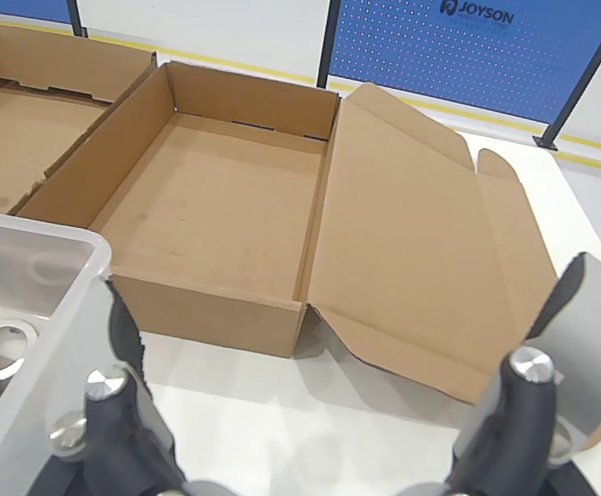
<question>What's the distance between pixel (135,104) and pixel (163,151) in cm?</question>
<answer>Approximately 5.7 centimeters</answer>
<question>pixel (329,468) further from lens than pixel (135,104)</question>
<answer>No</answer>
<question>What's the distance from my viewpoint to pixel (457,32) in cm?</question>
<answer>Approximately 207.7 centimeters</answer>
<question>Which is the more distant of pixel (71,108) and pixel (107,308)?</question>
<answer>Pixel (71,108)</answer>
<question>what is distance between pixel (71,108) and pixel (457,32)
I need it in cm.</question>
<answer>Approximately 218.2 centimeters</answer>
